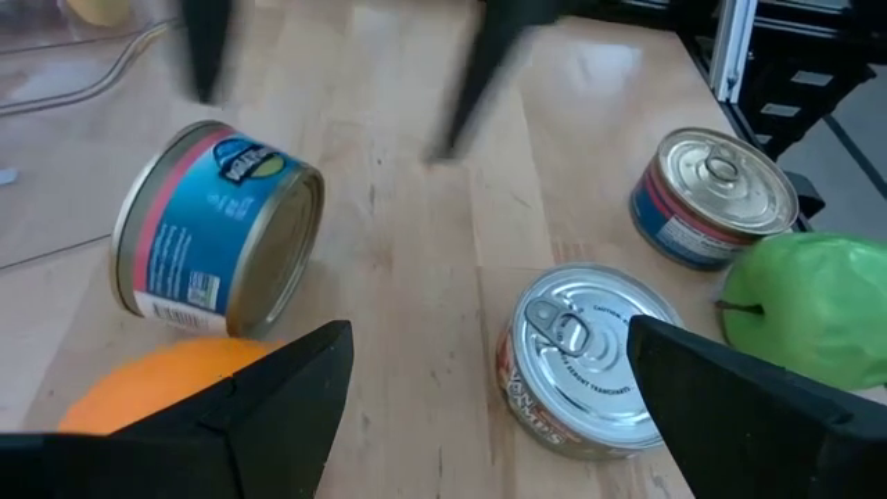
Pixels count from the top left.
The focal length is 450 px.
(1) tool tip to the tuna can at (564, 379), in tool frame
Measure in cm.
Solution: 3.8 cm to the right, then 5.6 cm down, then 6.0 cm forward
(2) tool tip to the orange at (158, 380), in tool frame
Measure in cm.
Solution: 9.3 cm to the left, then 2.2 cm down, then 1.0 cm forward
